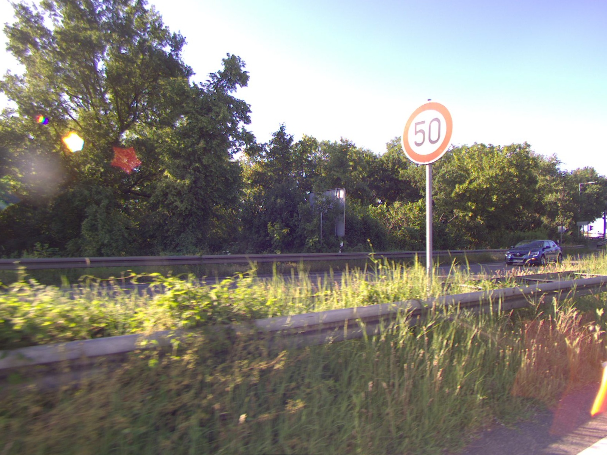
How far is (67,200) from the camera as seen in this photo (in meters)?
20.2

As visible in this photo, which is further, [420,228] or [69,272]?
[420,228]

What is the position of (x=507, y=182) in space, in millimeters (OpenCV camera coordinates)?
(15775, -3319, 29972)

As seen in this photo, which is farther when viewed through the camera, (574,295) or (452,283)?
(574,295)

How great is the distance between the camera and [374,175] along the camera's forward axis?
60.9 meters

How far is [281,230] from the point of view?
17.5 m

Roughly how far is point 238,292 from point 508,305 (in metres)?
5.90

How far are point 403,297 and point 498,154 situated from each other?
29.9m

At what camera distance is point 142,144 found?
22.2m

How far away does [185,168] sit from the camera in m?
19.9

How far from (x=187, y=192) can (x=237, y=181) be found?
11.0 feet

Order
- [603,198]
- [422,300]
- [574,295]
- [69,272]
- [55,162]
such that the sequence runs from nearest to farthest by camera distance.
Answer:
[422,300], [574,295], [69,272], [55,162], [603,198]

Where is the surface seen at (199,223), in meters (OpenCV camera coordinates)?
(-5.82, -0.19, 20.52)

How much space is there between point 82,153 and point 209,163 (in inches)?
325

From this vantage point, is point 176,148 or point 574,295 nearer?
point 574,295

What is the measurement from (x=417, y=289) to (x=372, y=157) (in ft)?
198

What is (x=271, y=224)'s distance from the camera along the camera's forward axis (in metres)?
18.6

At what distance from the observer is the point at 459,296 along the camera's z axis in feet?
15.1

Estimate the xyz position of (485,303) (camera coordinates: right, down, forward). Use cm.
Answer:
(192, 77, 407)

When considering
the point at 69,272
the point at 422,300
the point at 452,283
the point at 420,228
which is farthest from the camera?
the point at 420,228

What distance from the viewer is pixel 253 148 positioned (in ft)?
73.6

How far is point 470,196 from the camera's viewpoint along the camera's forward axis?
1305 inches

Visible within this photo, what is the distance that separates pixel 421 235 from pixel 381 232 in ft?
21.0
